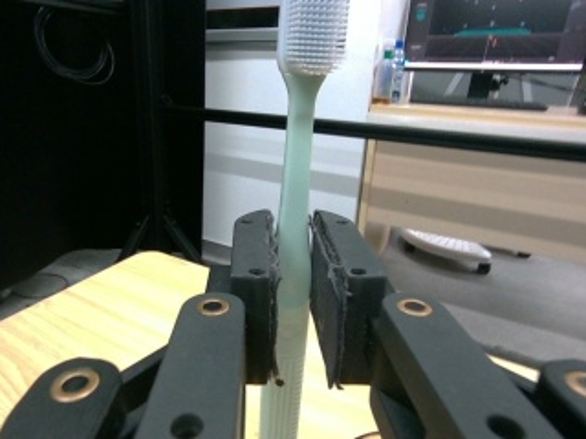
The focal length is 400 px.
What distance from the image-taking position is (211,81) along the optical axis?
1.58 m

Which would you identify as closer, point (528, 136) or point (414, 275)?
point (528, 136)

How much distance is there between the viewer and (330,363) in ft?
0.28

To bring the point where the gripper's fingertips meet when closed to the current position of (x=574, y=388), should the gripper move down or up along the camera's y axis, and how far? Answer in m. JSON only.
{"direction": "down", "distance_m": 0.017}

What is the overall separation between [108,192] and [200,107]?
479 mm

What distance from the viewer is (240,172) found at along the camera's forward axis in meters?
1.66

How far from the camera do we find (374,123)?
3.642ft

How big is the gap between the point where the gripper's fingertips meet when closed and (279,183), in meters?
1.51

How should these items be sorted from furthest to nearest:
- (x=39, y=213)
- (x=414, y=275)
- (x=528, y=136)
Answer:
1. (x=414, y=275)
2. (x=39, y=213)
3. (x=528, y=136)

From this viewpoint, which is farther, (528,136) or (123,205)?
(123,205)

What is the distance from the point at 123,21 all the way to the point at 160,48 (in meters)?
0.19

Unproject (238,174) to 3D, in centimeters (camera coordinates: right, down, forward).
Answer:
(-23.1, -19.0, 167.2)

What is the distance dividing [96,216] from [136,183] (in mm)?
216

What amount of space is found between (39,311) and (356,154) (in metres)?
1.22

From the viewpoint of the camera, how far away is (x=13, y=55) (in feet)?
3.49

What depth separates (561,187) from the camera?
127.8 cm

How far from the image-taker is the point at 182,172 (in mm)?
1571

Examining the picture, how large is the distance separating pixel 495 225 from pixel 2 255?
1589mm

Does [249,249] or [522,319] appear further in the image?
[522,319]

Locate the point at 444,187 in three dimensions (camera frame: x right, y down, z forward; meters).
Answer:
(0.512, -0.110, 1.408)

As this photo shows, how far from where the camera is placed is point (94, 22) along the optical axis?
1260 mm

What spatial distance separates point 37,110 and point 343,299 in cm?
138.4

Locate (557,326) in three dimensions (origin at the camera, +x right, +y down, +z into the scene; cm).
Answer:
(99.8, 40.7, 159.5)

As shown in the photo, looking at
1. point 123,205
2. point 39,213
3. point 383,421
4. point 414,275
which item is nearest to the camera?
point 383,421

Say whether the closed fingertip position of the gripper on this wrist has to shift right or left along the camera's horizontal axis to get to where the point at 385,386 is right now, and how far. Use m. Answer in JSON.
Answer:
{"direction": "right", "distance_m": 0.018}

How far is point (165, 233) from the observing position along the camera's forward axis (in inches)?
61.39

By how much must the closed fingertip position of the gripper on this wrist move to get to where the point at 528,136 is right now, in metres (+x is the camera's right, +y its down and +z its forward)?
(0.565, -0.207, 0.895)
